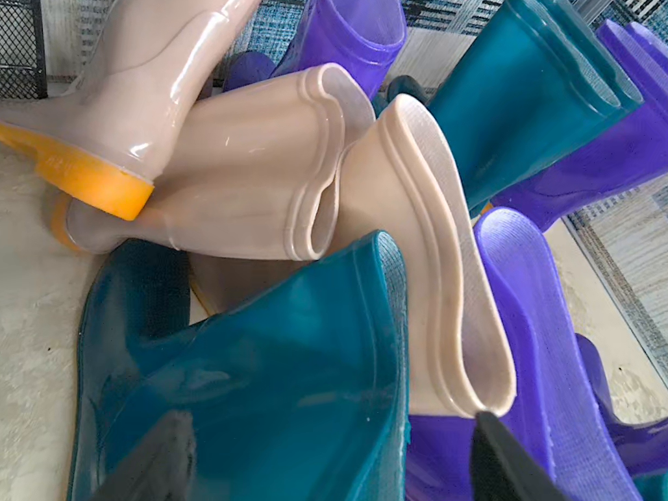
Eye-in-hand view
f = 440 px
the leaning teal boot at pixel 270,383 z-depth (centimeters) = 25
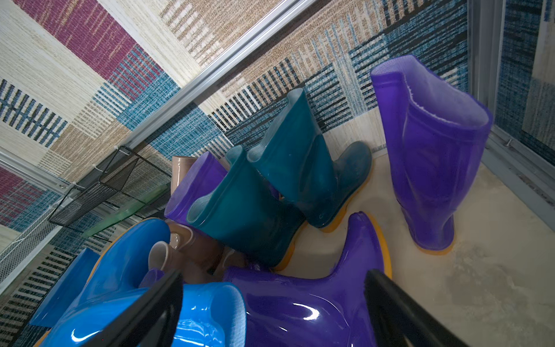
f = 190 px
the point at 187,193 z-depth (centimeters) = 38
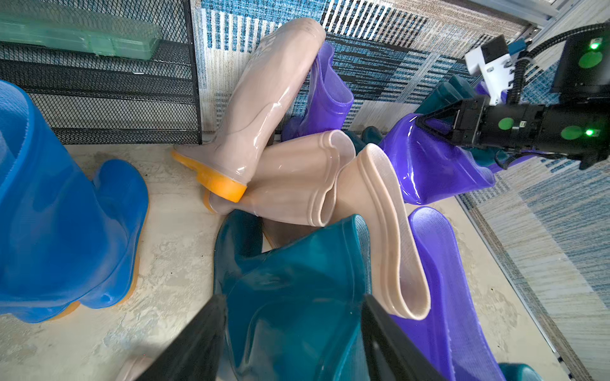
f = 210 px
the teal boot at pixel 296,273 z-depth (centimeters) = 25
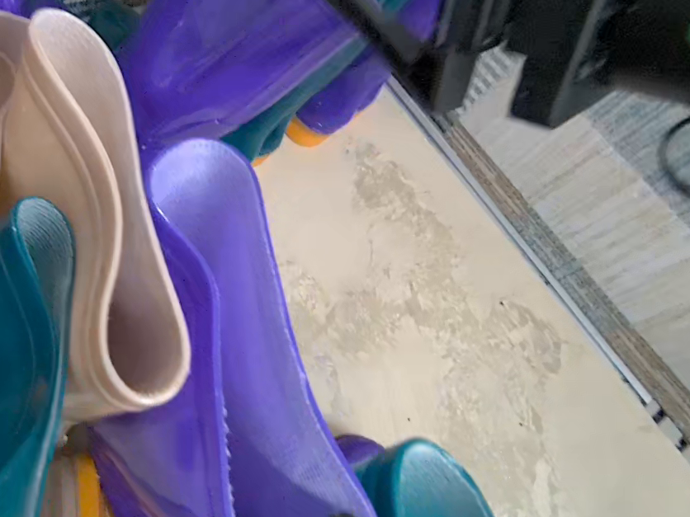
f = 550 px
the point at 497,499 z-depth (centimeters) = 58
